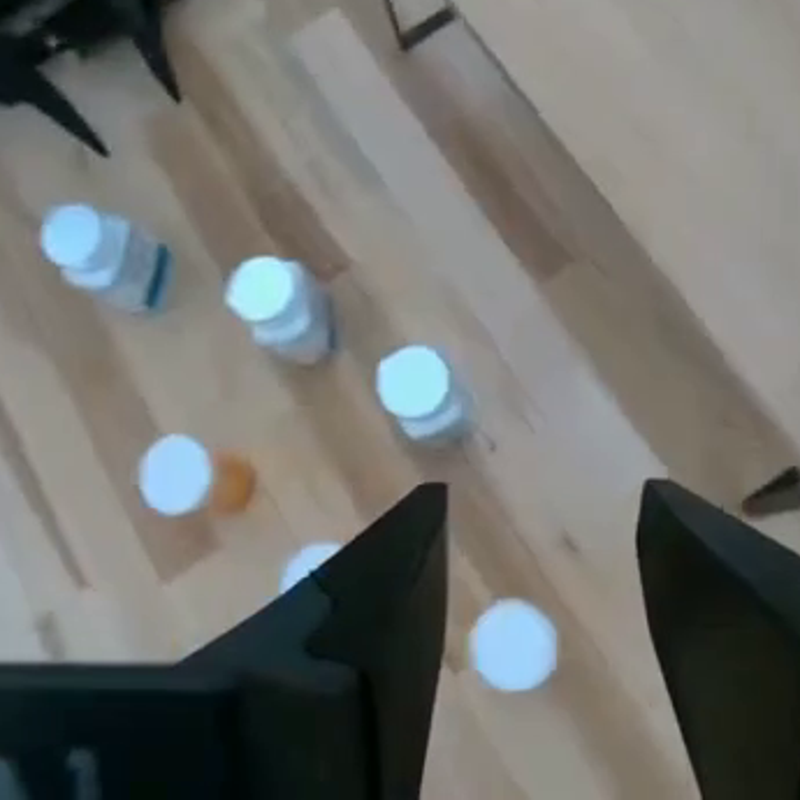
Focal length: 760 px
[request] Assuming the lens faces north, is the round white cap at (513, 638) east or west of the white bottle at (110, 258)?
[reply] east
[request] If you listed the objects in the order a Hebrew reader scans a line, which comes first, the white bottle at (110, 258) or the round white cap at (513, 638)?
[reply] the round white cap
